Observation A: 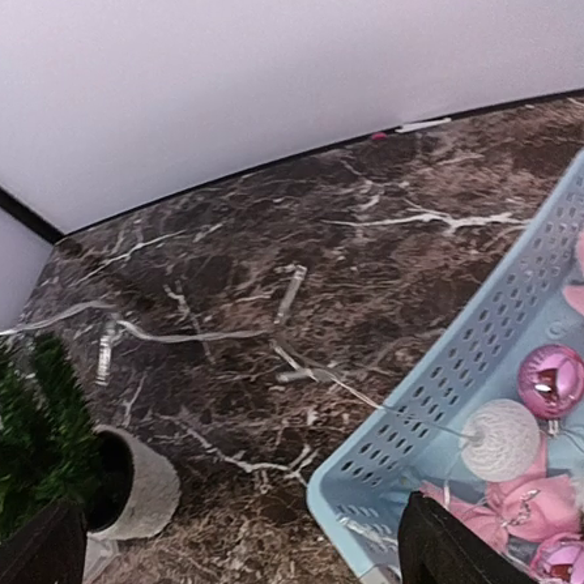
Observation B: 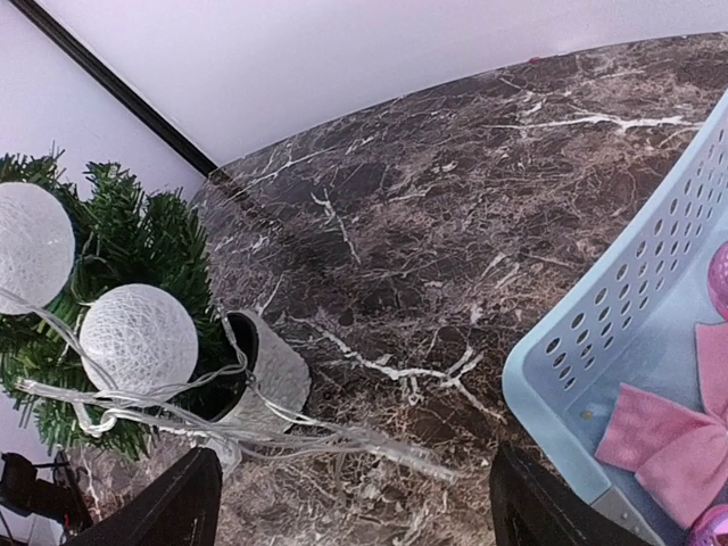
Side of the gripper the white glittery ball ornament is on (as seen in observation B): left
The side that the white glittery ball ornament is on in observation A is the right.
